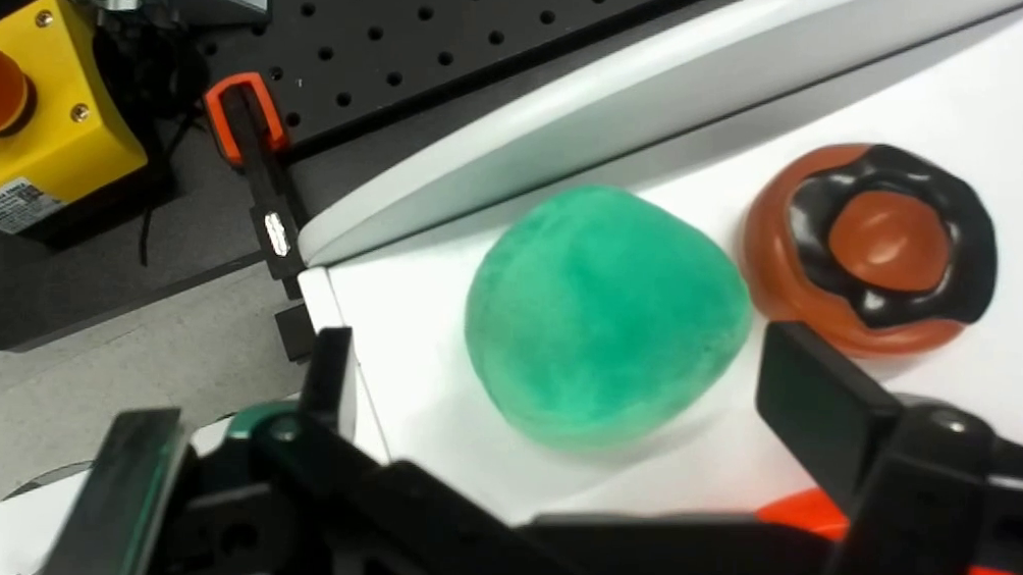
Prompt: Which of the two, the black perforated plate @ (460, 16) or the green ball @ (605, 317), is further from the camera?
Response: the black perforated plate

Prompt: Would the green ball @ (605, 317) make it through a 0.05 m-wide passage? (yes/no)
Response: no

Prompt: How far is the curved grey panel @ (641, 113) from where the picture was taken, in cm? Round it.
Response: 20 cm

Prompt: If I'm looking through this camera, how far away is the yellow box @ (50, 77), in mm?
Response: 310 mm

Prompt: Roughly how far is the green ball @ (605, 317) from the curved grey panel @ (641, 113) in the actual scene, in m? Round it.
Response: 0.07 m

